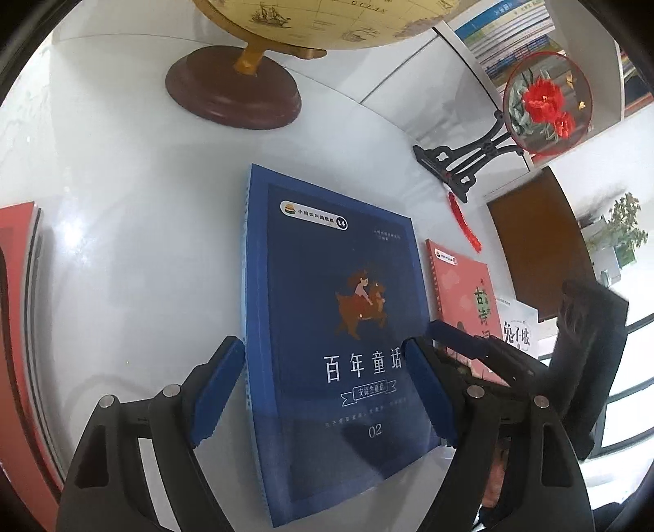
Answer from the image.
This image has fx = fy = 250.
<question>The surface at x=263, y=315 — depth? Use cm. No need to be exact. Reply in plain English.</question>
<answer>Estimated at 13 centimetres.</answer>
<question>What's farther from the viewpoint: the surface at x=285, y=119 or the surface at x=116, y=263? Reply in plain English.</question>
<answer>The surface at x=285, y=119, by depth.</answer>
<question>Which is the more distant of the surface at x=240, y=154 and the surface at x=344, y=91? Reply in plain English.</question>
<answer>It would be the surface at x=344, y=91.</answer>
